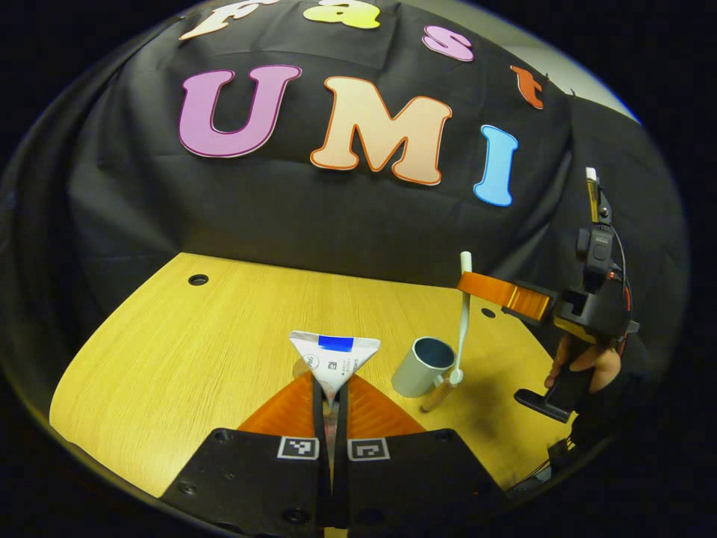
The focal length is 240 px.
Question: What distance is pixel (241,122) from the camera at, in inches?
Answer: About 16 inches

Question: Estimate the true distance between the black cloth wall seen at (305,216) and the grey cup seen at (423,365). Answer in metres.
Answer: About 0.47 metres

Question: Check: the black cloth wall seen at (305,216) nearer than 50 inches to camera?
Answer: Yes

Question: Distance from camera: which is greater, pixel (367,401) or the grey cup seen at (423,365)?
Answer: The grey cup seen at (423,365)

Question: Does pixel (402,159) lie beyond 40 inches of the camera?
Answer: No

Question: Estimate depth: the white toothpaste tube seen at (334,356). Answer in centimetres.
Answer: About 13 centimetres

